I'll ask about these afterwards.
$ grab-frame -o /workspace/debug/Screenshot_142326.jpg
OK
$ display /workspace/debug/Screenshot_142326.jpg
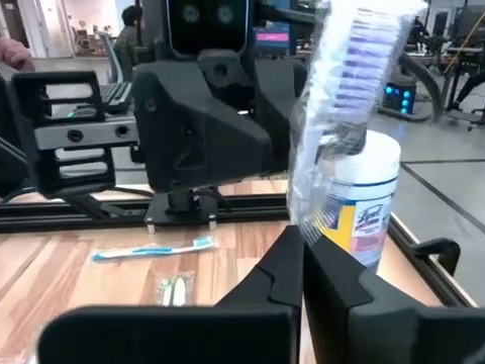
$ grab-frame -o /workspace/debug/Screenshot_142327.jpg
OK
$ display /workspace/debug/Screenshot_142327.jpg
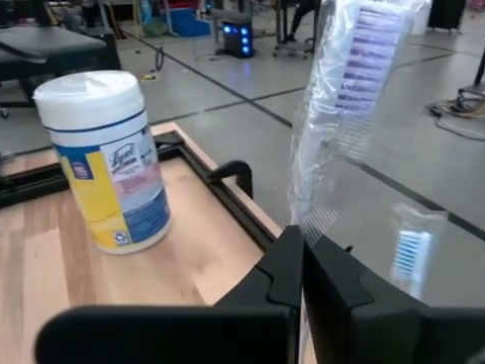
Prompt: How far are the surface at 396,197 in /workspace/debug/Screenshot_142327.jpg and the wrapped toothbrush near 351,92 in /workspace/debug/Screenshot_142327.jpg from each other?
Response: 197.9 centimeters

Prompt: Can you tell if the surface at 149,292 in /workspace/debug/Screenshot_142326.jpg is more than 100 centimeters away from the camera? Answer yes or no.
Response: no

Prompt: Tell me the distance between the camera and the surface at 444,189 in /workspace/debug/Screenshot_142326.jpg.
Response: 254.9 centimeters

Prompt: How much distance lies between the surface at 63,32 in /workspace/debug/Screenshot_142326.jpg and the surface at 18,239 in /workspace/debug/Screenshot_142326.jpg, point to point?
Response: 530.0 centimeters

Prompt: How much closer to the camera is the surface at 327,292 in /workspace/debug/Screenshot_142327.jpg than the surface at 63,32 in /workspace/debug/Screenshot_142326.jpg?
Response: 480.5 centimeters

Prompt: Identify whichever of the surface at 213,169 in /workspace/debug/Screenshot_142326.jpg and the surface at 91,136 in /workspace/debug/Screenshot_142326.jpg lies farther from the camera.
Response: the surface at 91,136 in /workspace/debug/Screenshot_142326.jpg

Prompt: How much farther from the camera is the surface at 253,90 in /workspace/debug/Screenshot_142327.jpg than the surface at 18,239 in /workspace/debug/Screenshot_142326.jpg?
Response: 300.3 centimeters

